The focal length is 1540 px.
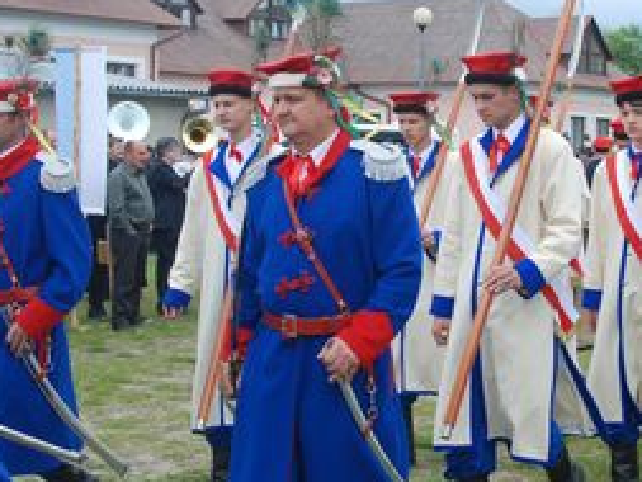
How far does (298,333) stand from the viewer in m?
5.45

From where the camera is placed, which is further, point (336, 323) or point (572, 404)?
point (572, 404)

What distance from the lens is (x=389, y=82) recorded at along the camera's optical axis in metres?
62.2

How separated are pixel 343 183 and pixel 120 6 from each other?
4940 centimetres

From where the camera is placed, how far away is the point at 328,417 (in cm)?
543

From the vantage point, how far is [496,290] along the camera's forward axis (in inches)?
258

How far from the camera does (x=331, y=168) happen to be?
5.54 metres

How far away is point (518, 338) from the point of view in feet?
22.4

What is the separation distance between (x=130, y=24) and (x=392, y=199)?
49379 mm

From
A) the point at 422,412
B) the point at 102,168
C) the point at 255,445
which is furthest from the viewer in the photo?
the point at 102,168

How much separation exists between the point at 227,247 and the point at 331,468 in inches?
92.9

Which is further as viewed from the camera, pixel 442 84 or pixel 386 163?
pixel 442 84

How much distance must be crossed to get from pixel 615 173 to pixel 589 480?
184 centimetres

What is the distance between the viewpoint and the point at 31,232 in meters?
6.77

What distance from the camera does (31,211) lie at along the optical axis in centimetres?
678

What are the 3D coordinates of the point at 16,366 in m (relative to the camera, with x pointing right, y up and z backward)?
(-1.30, -0.54, -6.79)

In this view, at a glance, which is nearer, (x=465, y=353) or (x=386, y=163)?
(x=386, y=163)

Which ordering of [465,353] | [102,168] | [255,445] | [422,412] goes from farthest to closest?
[102,168], [422,412], [465,353], [255,445]

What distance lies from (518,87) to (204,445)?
3551 millimetres

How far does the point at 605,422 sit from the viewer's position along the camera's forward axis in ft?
24.6

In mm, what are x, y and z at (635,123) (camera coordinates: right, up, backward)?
(1608, 602, -7777)

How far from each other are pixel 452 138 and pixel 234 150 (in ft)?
4.26

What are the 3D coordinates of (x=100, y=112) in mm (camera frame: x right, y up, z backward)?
(-2198, 1285, -15591)
